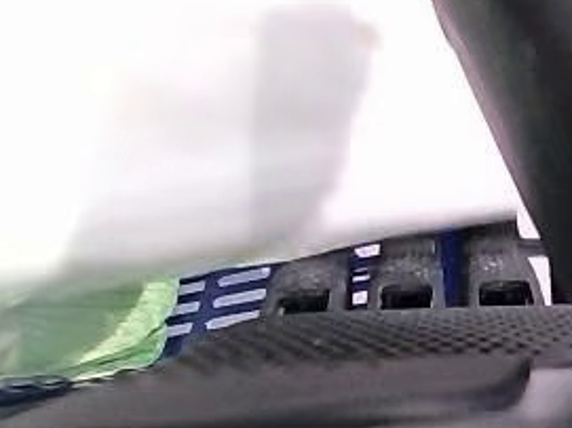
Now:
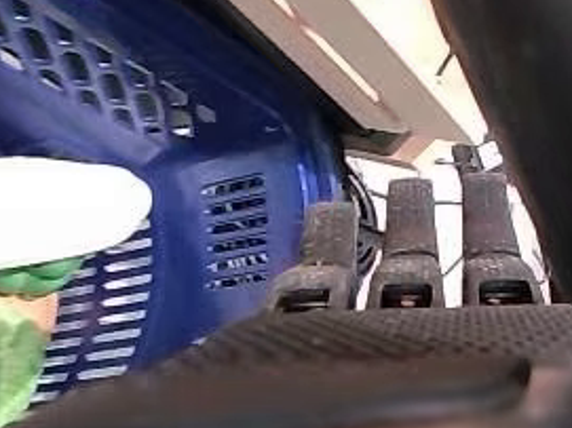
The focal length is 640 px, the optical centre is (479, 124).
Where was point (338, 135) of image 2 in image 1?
out of view
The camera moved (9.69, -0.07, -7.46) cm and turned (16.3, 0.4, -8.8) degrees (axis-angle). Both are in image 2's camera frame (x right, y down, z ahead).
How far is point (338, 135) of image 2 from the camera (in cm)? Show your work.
In image 1: out of view, so can't triangulate
Depth ~ 49.6 cm
